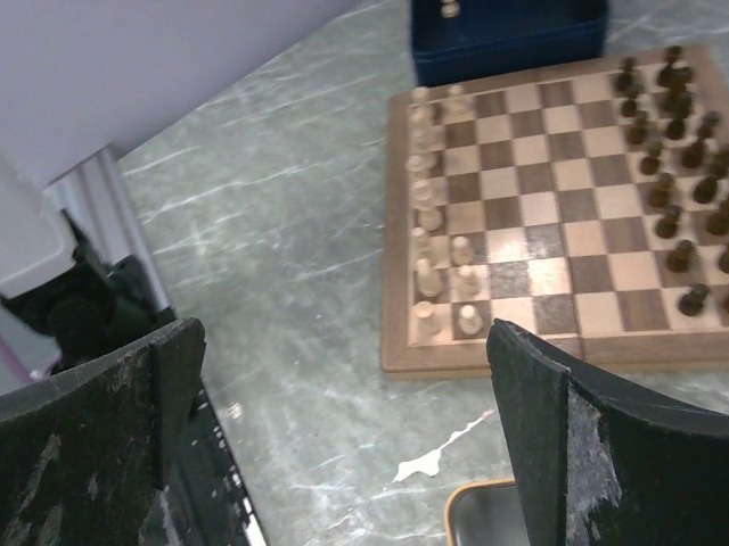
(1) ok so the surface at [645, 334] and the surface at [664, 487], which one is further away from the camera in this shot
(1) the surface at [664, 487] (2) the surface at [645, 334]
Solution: 2
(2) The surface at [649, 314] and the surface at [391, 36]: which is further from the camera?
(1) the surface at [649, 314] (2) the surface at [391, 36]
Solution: 2
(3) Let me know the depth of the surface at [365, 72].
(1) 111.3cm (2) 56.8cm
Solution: 2
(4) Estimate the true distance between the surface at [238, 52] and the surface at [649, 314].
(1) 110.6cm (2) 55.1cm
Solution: 2
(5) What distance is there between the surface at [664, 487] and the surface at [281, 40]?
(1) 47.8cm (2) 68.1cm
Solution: 2
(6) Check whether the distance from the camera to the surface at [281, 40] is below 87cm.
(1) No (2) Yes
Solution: 2
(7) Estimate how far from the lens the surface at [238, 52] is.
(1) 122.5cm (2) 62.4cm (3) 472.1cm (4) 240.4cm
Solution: 2
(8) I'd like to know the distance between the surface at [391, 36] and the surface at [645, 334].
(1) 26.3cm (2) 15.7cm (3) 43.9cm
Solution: 3
